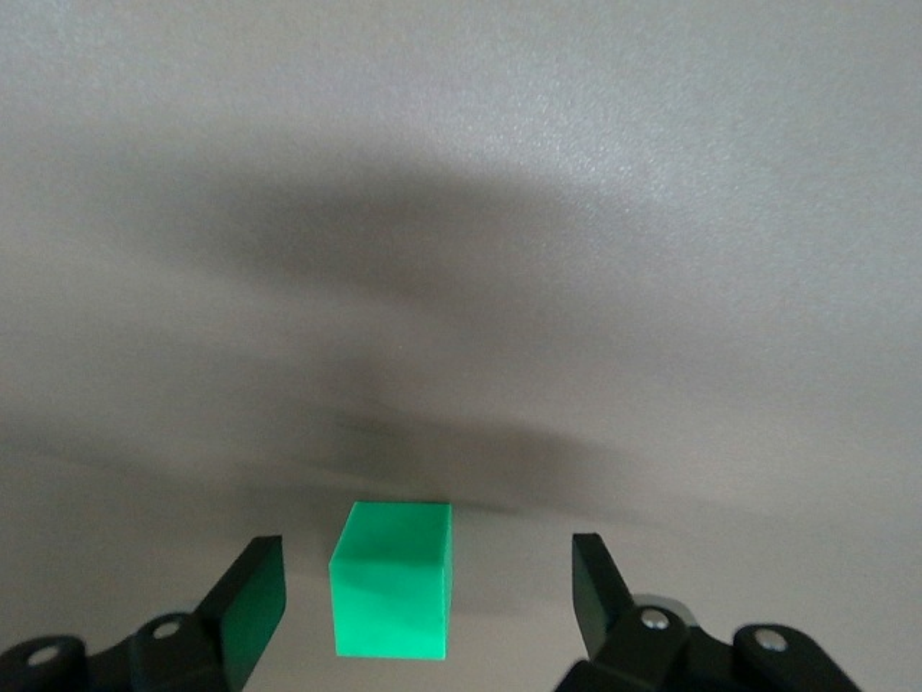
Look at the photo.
The green cube is to the right of the end effector, true? Answer yes or no.
No
Give the vertical distance between the gripper's pointing direction and the green cube in the hand-mounted camera view.
Around 0.3 inches down, I think.
